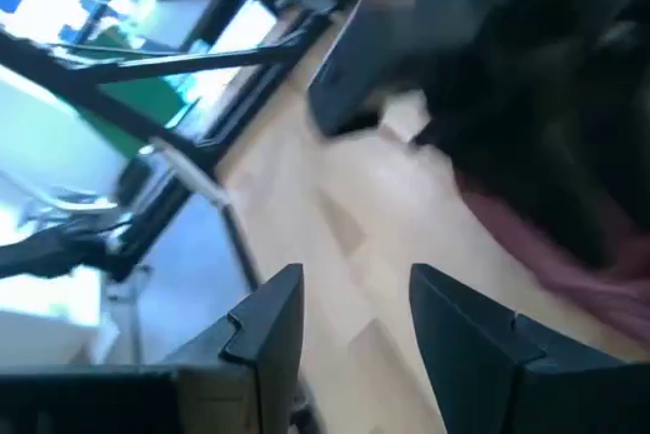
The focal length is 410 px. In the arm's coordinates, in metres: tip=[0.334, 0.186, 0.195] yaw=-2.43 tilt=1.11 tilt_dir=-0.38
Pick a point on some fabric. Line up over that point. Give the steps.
Fabric: at (649, 295)
Spot straight below the gripper: (584, 378)
Gap right in the image ≈ 0.047 m
Gap up in the image ≈ 0.039 m
Image right, in the arm's axes = (cos(yaw), sin(yaw)) = (cos(-2.43), sin(-2.43)) = (-0.757, -0.653)
Image up, in the arm's axes = (-sin(yaw), cos(yaw)) = (0.653, -0.757)
Move = gap right · image right + gap up · image up = 0.047 · (-0.757, -0.653) + 0.039 · (0.653, -0.757) = (-0.010, -0.060) m
Goal = tip + move = (0.334, 0.186) + (-0.010, -0.060) = (0.324, 0.126) m
Length of the move = √((-0.010)² + (-0.060)²) = 0.061 m
Lined up before the move (within 0.02 m)? 0.061 ≥ 0.02, so no
